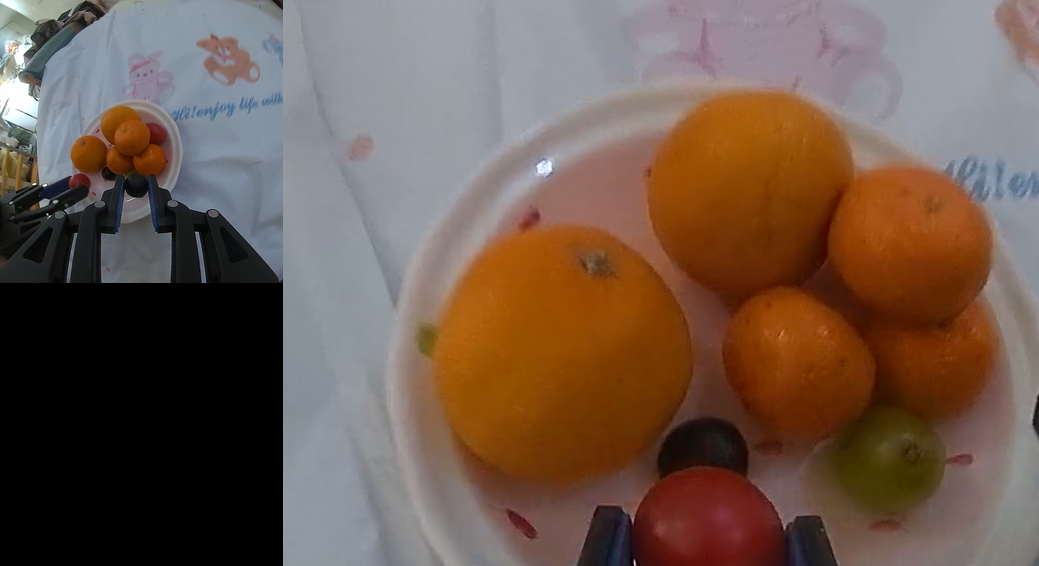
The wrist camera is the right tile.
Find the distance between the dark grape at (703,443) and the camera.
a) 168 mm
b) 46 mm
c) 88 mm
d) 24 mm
a
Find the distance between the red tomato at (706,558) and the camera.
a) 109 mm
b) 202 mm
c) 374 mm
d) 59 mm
a
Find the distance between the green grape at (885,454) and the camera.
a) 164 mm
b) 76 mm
a
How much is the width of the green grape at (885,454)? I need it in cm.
3.0 cm
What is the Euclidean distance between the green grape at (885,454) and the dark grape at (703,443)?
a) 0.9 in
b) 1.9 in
b
